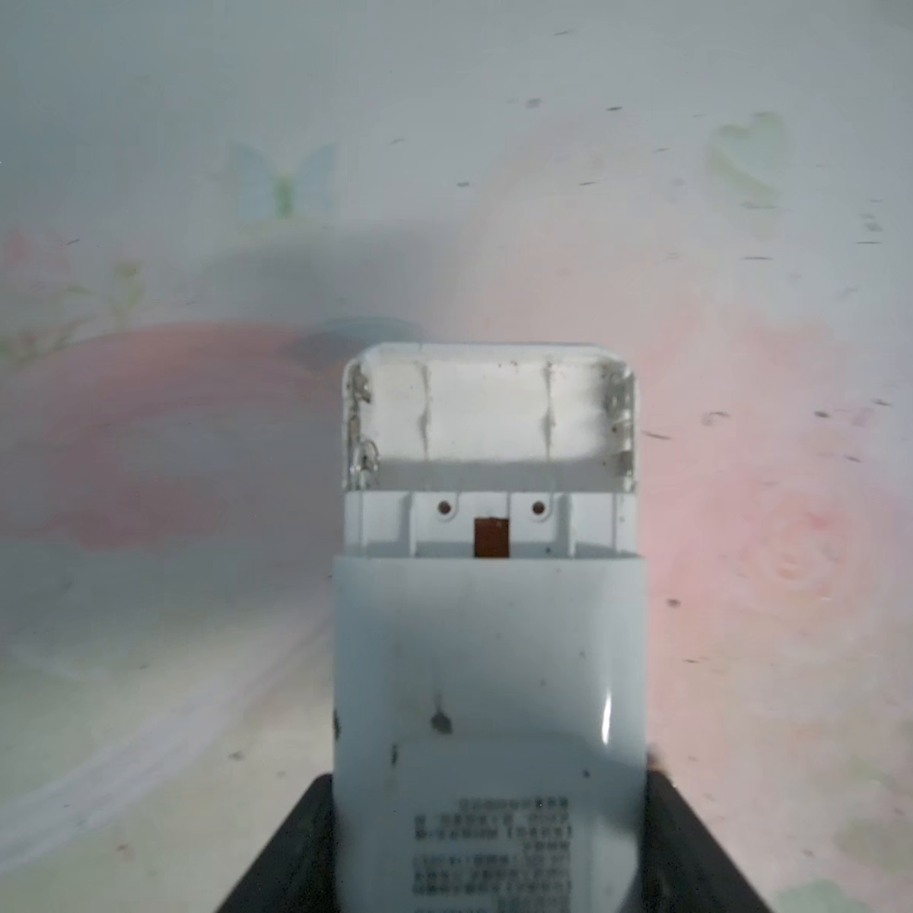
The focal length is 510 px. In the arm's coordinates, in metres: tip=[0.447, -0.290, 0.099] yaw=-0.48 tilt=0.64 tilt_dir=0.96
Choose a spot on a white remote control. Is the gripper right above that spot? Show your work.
White remote control: pixel (491, 632)
Going straight down, the gripper lands at: (480, 795)
Error right in the picture ≈ 0.000 m
Error up in the picture ≈ 0.028 m
Picture right, in the arm's axes = (cos(yaw), sin(yaw)) = (cos(-0.48), sin(-0.48)) = (0.887, -0.462)
Picture up, in the arm's axes = (-sin(yaw), cos(yaw)) = (0.462, 0.887)
Move = error right × picture right + error up × picture up = 0.000 × (0.887, -0.462) + 0.028 × (0.462, 0.887) = (0.013, 0.025) m
New position = tip + move = (0.447, -0.290) + (0.013, 0.025) = (0.460, -0.265) m
Length of the move = √(0.013² + 0.025²) = 0.028 m
Lined up (within 0.02 m)? 0.028 ≥ 0.02, so no
